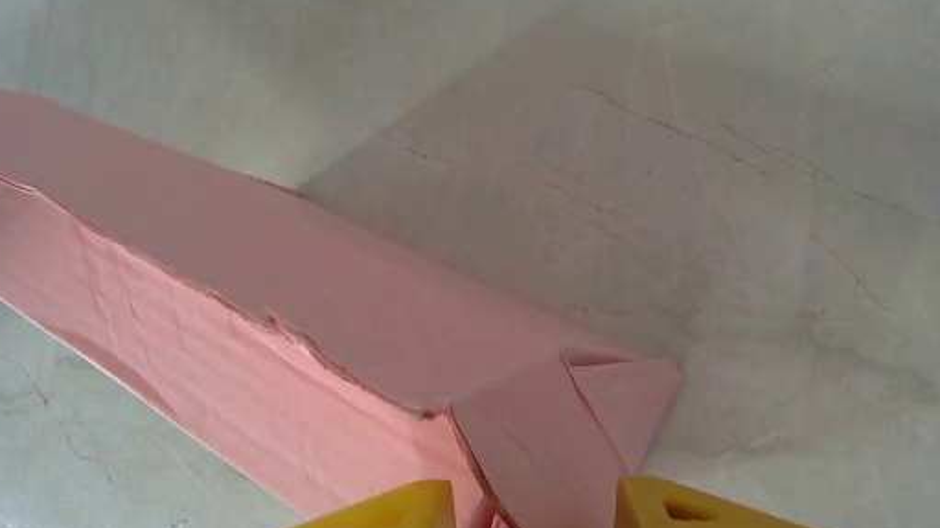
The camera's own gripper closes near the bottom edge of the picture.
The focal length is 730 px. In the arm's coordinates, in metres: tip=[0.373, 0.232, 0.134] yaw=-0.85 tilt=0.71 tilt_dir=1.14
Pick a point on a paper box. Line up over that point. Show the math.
Paper box: pixel (352, 405)
Going straight down, the gripper lands at: (532, 519)
Gap right in the image ≈ -0.038 m
Gap up in the image ≈ 0.014 m
Image right, in the arm's axes = (cos(yaw), sin(yaw)) = (cos(-0.85), sin(-0.85)) = (0.660, -0.751)
Image up, in the arm's axes = (-sin(yaw), cos(yaw)) = (0.751, 0.660)
Move = gap right · image right + gap up · image up = -0.038 · (0.660, -0.751) + 0.014 · (0.751, 0.660) = (-0.015, 0.038) m
New position = tip + move = (0.373, 0.232) + (-0.015, 0.038) = (0.358, 0.270) m
Distance to move = √((-0.015)² + 0.038²) = 0.041 m
Lined up before moving (within 0.02 m)? 0.041 ≥ 0.02, so no
